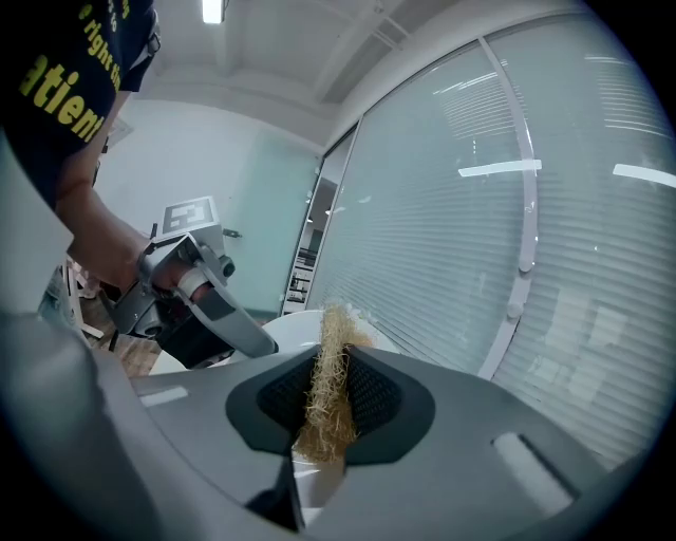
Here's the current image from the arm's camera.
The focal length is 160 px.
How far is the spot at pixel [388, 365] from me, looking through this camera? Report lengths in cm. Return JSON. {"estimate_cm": 7}
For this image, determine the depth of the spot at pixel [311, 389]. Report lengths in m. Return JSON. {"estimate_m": 0.09}
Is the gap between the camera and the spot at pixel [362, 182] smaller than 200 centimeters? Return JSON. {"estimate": true}
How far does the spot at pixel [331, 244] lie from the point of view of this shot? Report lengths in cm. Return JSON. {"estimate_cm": 107}
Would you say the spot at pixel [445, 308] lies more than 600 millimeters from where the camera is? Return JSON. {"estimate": false}
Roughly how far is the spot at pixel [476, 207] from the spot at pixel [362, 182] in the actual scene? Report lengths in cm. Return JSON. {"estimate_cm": 68}
